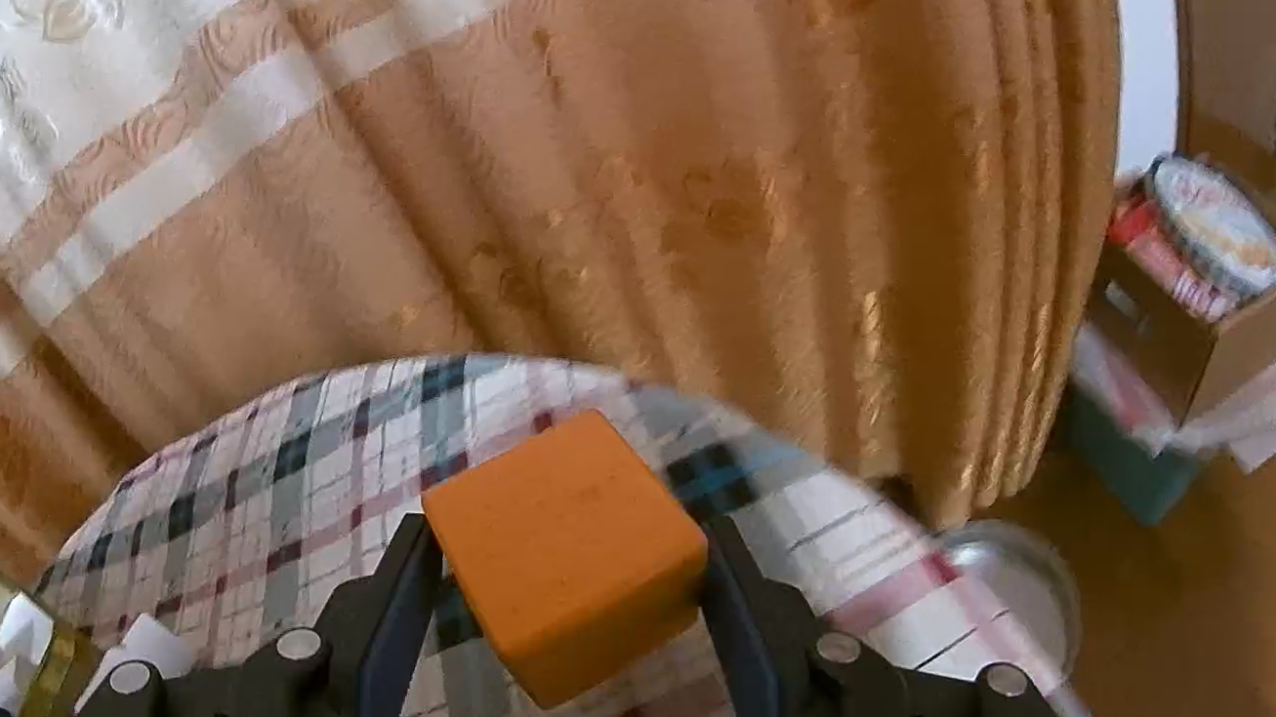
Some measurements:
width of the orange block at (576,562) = 3.9 cm.
